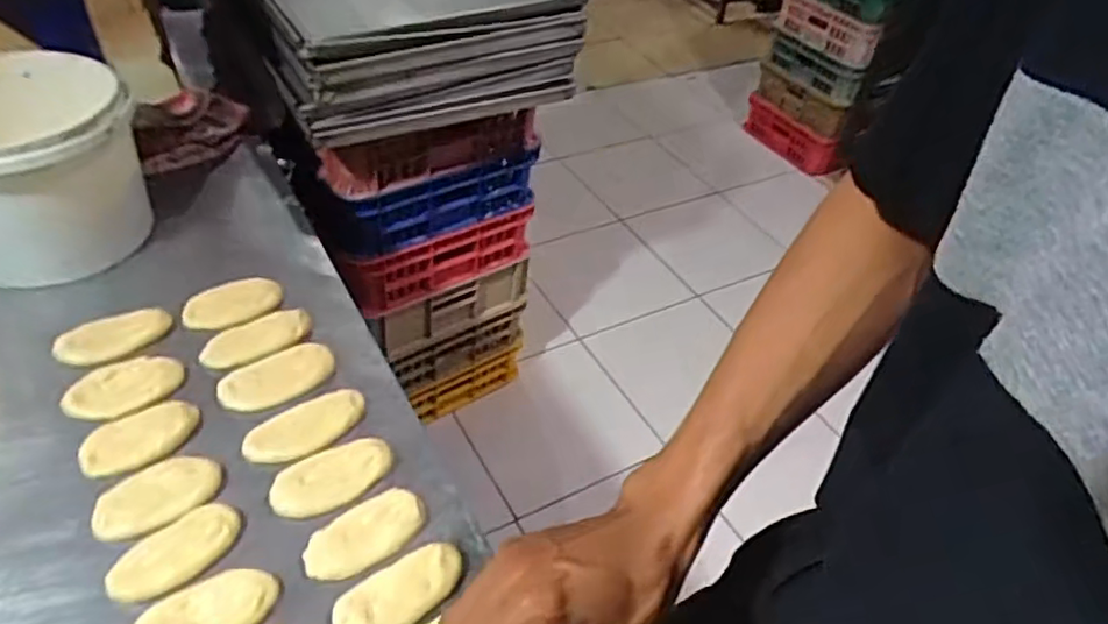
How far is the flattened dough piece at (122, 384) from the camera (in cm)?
68.0
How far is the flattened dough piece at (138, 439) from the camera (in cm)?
64.5
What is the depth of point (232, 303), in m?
0.762
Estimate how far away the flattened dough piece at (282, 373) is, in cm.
70.8
